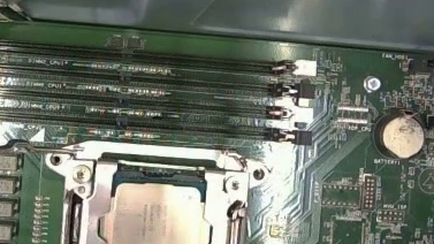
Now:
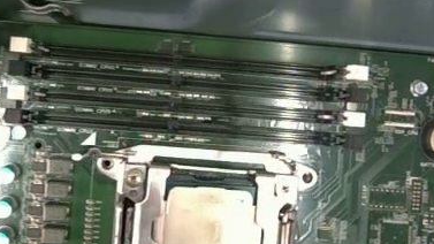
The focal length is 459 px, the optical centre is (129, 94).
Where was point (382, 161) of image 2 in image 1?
[335, 158]
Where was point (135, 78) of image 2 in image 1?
[84, 74]
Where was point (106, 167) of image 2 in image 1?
[55, 163]
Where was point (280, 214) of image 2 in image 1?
[229, 211]
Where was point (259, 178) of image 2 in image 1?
[208, 175]
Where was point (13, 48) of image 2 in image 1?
out of view
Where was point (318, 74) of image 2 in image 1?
[269, 69]
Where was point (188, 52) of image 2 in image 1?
[137, 47]
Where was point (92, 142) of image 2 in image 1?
[41, 138]
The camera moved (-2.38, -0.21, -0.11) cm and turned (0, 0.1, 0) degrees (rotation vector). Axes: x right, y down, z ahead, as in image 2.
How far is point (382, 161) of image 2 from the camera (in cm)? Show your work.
In image 1: (335, 158)
Lens distortion: small
With the camera's turn undone = (335, 158) rotated by (0, -0.1, 0) degrees = (334, 158)
Disparity in x = 334 - 382 = -48 px
Pixels from centre = 334 - 129 = 205 px
Depth = (focal length * move right - pixels from centre * move ahead) / disparity = (459 * (-2.38) - 205 * (-0.11)) / (-48) = (-1092.42 - (-22.55)) / (-48) = -1069.87 / (-48) = 22.3 cm
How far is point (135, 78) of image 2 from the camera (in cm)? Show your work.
In image 1: (84, 74)
Lens distortion: small
With the camera's turn undone = (84, 74) rotated by (0, -0.1, 0) degrees = (83, 74)
Disparity in x = 83 - 135 = -52 px
Pixels from centre = 83 - 129 = -46 px
Depth = (focal length * move right - pixels from centre * move ahead) / disparity = (459 * (-2.38) - (-46) * (-0.11)) / (-52) = (-1092.42 - 5.06) / (-52) = -1097.48 / (-52) = 21.1 cm
